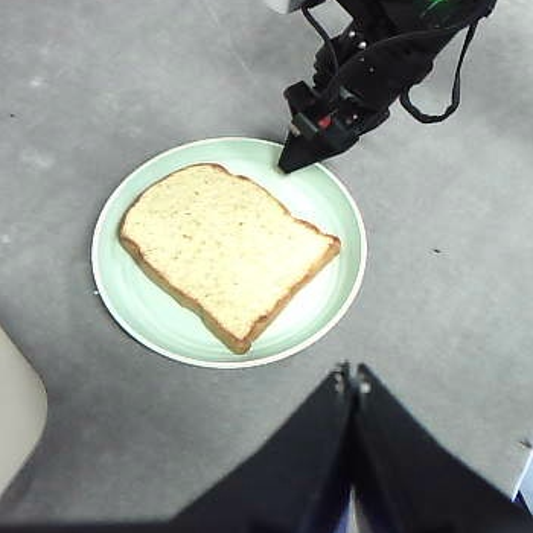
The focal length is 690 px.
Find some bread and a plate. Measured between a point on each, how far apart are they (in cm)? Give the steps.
Bread: pixel (212, 238), depth: about 52.6 cm
Plate: pixel (311, 192), depth: about 56.9 cm
Offset in the image plane: about 8.2 cm
Depth offset = 56.9 - 52.6 = 4.3 cm
Distance = sqrt(offset in the image plane^2 + depth offset^2) = sqrt(8.2^2 + 4.3^2) = 9.3 cm
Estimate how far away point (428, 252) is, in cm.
55.2
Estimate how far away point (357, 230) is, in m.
0.535
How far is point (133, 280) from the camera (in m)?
0.509
